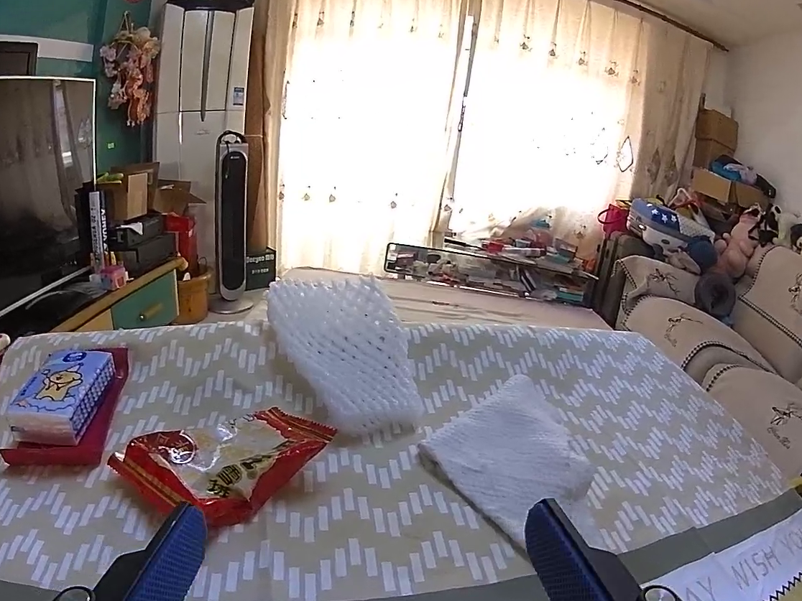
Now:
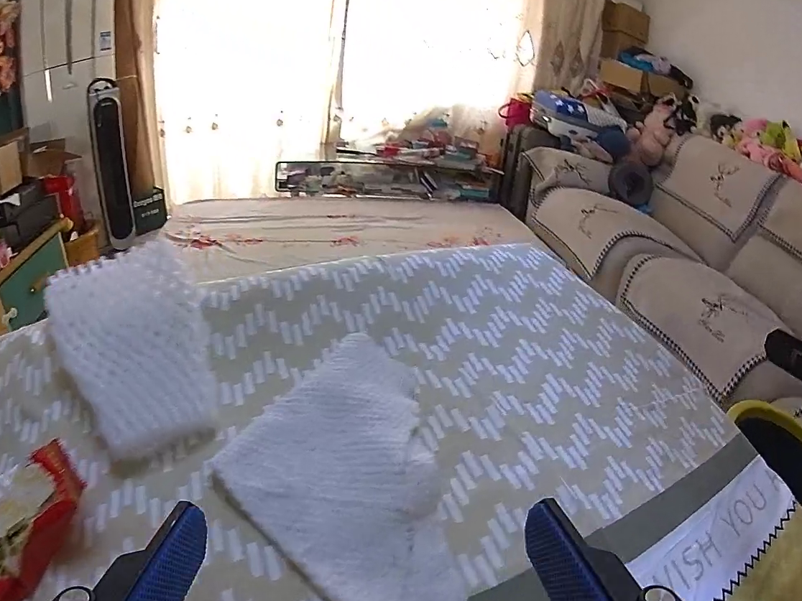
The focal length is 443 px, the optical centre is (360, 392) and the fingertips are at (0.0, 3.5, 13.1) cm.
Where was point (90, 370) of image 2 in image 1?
[314, 360]
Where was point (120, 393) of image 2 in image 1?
[343, 381]
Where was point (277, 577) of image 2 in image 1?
[475, 527]
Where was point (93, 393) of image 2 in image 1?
[317, 377]
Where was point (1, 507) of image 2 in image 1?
[222, 446]
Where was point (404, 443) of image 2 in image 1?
[565, 447]
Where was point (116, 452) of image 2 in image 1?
[344, 421]
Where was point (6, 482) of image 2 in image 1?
[227, 430]
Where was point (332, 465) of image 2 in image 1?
[513, 455]
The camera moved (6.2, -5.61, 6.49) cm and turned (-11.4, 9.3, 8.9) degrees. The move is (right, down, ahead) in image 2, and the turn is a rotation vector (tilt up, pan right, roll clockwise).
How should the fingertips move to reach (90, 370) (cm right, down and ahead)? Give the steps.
Match in image 1: (314, 360)
Lens distortion: too large to triangulate
Depth ≈ 20.5 cm
Right of the camera ≈ -14.4 cm
Down from the camera ≈ -1.2 cm
From the fingertips = (right, down, depth) - fingertips = (-14.4, -1.2, 20.5) - (0.0, 3.5, 13.1) = (-14.4, -4.7, 7.4) cm
Between the fingers? no
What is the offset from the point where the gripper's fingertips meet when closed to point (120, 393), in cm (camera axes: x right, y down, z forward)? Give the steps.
Match in image 1: (343, 381)
Lens distortion: too large to triangulate
Depth ≈ 20.2 cm
Right of the camera ≈ -12.2 cm
Down from the camera ≈ 0.0 cm
From the fingertips = (right, down, depth) - fingertips = (-12.2, 0.0, 20.2) - (0.0, 3.5, 13.1) = (-12.2, -3.5, 7.1) cm
Between the fingers? no
